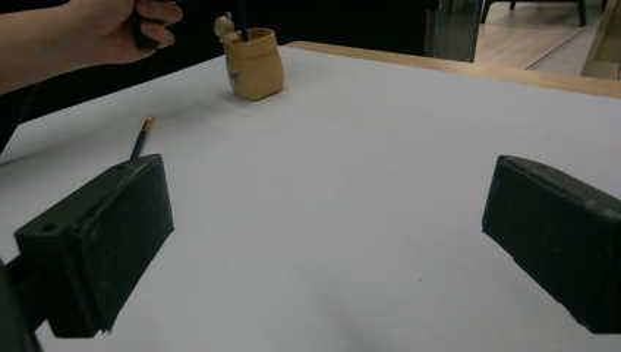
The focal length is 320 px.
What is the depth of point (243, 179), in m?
0.287
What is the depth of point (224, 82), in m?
0.518
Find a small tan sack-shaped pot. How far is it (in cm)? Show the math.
Pixel: (255, 69)
Edges: (227, 70), (280, 58)
Apparent size = √((280 − 227)² + (70 − 58)²) = 54 px
Physical size ≈ 7.2 cm
Distance from the camera = focal length × physical size ÷ apparent size = 320 × 7.2 ÷ 54 = 42.7 cm
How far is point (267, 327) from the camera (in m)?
0.170
